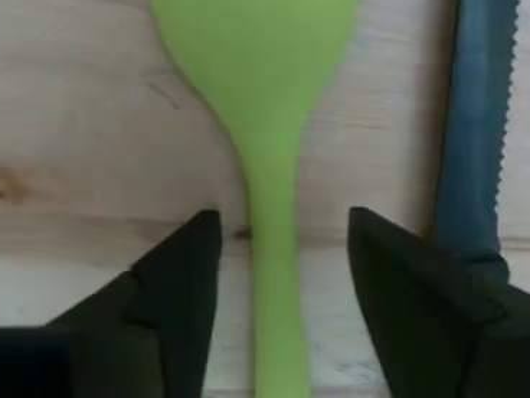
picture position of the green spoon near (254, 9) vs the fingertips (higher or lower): higher
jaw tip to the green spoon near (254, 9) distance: 2 inches
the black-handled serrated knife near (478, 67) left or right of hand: right
